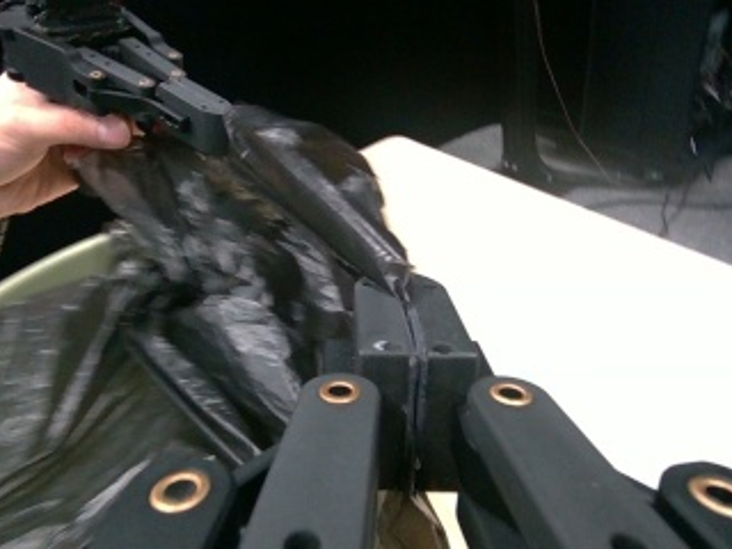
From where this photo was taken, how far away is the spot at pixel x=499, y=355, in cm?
39.7 centimeters.
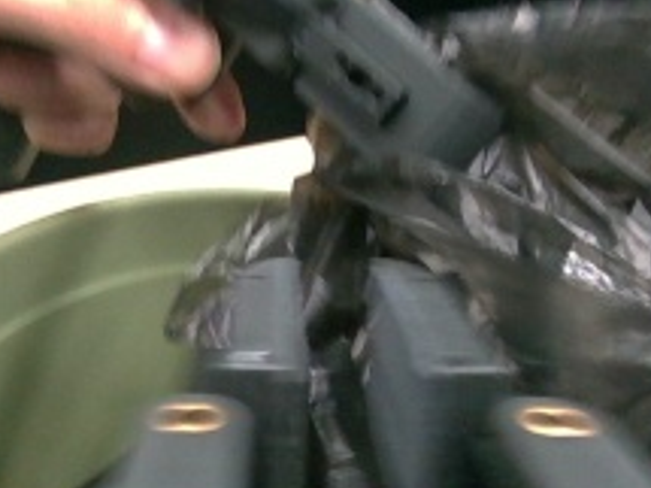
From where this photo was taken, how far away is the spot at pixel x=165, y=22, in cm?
13.8 centimeters.
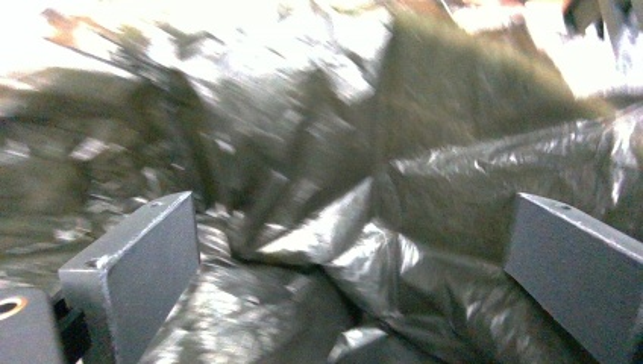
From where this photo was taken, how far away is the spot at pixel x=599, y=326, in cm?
7.0 centimeters.
